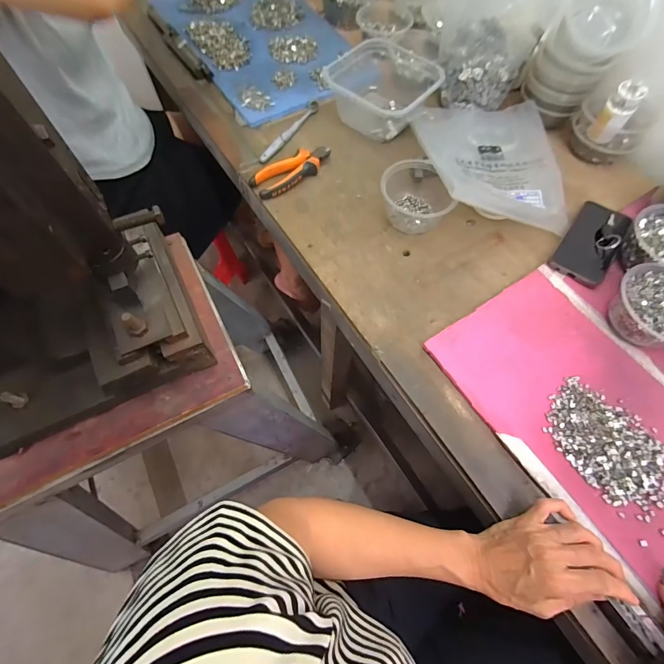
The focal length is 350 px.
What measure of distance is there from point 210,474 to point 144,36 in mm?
1085

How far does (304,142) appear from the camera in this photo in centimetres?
64.1

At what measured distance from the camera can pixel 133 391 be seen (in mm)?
463

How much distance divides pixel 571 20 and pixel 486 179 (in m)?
0.280

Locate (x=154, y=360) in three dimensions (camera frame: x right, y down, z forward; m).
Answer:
(-0.222, 0.036, 0.443)

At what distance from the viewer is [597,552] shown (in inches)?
13.55

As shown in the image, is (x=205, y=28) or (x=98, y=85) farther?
(x=205, y=28)

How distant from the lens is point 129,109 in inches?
28.28

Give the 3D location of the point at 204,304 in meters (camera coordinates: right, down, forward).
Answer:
(-0.198, -0.042, 0.550)

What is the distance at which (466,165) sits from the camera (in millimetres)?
566

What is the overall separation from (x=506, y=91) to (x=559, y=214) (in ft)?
0.865

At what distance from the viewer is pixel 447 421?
0.442 m

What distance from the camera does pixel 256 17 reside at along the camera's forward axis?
30.74 inches

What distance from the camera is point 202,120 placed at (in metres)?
0.652

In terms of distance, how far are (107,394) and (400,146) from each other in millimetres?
608

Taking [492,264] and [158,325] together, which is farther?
[492,264]

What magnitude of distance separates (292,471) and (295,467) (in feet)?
0.042

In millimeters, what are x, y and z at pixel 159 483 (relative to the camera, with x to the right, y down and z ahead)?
(-505, 443, 1040)

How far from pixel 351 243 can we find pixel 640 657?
1.857 feet

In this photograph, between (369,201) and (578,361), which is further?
(369,201)

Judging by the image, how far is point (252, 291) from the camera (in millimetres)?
1324

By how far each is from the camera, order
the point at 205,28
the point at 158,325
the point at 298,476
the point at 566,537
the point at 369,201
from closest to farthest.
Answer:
1. the point at 566,537
2. the point at 158,325
3. the point at 369,201
4. the point at 205,28
5. the point at 298,476

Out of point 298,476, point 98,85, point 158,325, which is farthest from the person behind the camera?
point 298,476
